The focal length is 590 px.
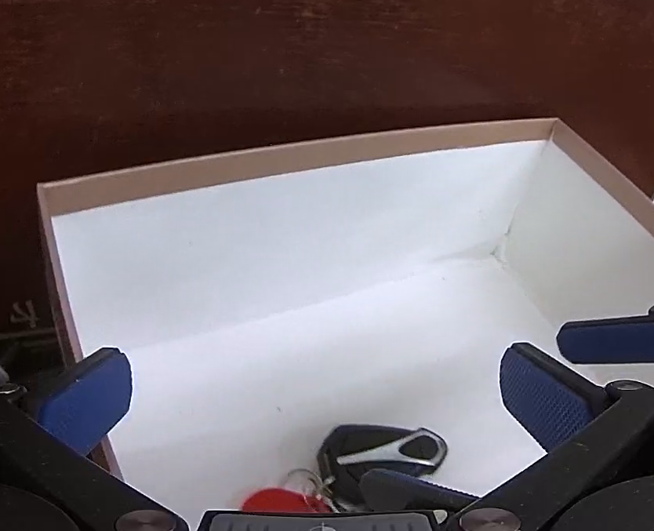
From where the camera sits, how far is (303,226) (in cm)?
29.2

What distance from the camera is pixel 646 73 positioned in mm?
374

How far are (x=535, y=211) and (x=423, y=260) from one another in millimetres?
83

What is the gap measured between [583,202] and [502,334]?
0.326 ft

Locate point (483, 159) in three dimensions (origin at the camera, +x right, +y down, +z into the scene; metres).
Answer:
(0.092, -0.061, 0.331)

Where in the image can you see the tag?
[283, 501]

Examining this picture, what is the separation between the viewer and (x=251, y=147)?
0.27 meters

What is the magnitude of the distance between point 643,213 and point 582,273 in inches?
2.49

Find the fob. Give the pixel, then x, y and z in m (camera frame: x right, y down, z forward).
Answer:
(385, 454), at (0.029, 0.093, 0.278)

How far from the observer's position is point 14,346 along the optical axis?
10.46 inches

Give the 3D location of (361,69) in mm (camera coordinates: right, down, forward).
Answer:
(16, -91, 263)

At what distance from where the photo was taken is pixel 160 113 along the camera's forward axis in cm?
23.2

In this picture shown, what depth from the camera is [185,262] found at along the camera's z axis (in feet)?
0.88

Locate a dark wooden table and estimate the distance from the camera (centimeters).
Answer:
(138,34), 20.4 centimeters

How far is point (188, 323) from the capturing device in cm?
30.3

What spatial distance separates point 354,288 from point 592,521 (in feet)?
0.99

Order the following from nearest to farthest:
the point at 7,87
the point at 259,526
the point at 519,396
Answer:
the point at 259,526
the point at 519,396
the point at 7,87

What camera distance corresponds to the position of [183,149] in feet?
0.82

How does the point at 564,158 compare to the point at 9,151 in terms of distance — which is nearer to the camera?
the point at 9,151
